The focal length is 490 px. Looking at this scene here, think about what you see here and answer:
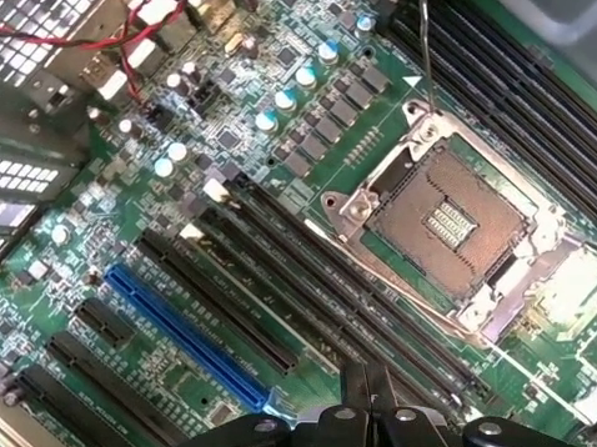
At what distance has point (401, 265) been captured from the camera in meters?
0.221

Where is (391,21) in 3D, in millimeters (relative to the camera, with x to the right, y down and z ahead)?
(41, -88, 215)

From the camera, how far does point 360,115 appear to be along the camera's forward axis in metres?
0.224

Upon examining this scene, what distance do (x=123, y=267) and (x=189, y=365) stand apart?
0.053 m

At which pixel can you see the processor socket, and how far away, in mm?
(452, 216), 219 mm

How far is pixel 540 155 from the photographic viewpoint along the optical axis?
8.47 inches

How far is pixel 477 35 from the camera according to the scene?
0.723 feet

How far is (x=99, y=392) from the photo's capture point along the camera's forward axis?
0.721ft

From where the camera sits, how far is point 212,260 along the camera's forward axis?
224mm

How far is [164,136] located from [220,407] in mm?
127

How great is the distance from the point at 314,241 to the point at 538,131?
112mm

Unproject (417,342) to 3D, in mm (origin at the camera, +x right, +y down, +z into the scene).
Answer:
(54, 54, 216)

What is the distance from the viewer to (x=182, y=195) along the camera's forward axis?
228 mm

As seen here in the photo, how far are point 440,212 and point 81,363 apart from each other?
172 mm

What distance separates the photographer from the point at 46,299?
230 mm
